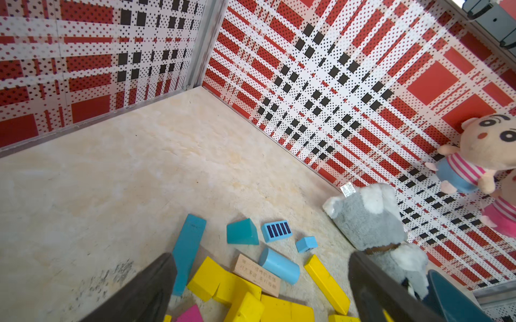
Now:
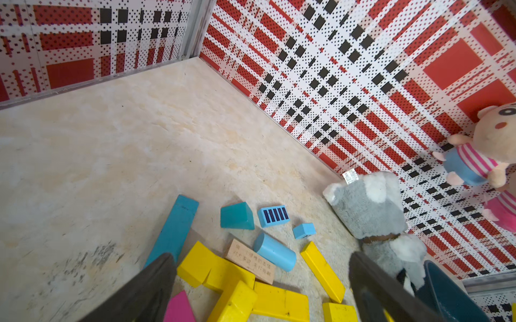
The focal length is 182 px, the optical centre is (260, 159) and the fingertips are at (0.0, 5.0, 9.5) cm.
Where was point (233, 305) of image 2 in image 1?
[242, 315]
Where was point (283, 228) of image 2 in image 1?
[286, 242]
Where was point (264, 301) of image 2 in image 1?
[271, 313]
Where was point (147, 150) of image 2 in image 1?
[158, 174]
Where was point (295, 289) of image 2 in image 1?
[301, 302]
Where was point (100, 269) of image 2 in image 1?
[120, 285]
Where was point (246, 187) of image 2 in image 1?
[249, 204]
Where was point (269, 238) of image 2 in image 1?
[273, 252]
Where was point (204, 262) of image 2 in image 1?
[214, 276]
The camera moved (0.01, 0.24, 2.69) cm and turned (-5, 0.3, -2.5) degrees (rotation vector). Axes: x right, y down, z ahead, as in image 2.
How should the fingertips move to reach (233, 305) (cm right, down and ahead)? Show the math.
Match in image 1: (242, 315)
Lens distortion: small
Without the rotation = (242, 315) rotated by (5, -0.3, 2.5) degrees = (236, 289)
Disparity in y = 289 - 305 = -16 px
Pixels from centre = 289 - 159 = 130 px
Depth = (focal length * move down - pixels from centre * move ahead) / disparity = (182 * 0.24 - 130 * 2.69) / (-16) = (43.68 - 349.7) / (-16) = -306.02 / (-16) = 19.1 cm
Right of the camera ~ -2.9 cm
Down from the camera ~ 14.5 cm
Offset = (right, down, depth) - fingertips = (-2.9, 14.5, 19.1) - (0.0, 5.0, 9.5) = (-2.9, 9.5, 9.6) cm
Between the fingers? no
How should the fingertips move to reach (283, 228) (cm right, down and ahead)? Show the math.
Match in image 1: (286, 242)
Lens distortion: small
Without the rotation = (286, 242) rotated by (5, -0.3, 2.5) degrees = (281, 224)
Disparity in y = 224 - 228 = -4 px, too small to triangulate
Depth by eye ~ 33.0 cm
Right of the camera ~ 4.2 cm
Down from the camera ~ 11.8 cm
Offset = (right, down, depth) - fingertips = (4.2, 11.8, 33.0) - (0.0, 5.0, 9.5) = (4.2, 6.8, 23.5) cm
Between the fingers? no
